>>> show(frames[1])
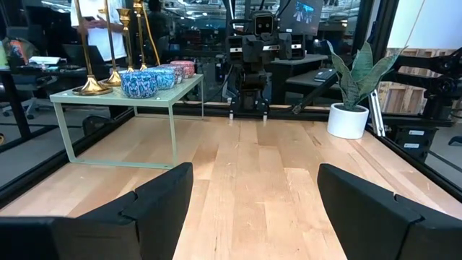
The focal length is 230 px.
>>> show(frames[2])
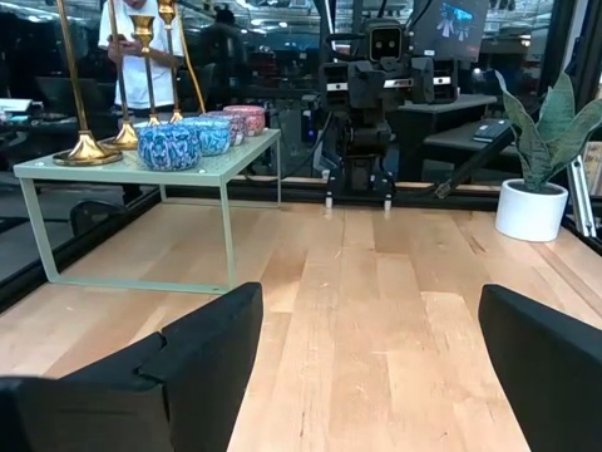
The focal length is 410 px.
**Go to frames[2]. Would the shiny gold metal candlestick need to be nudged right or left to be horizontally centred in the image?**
right

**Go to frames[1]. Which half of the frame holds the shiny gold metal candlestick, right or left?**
left

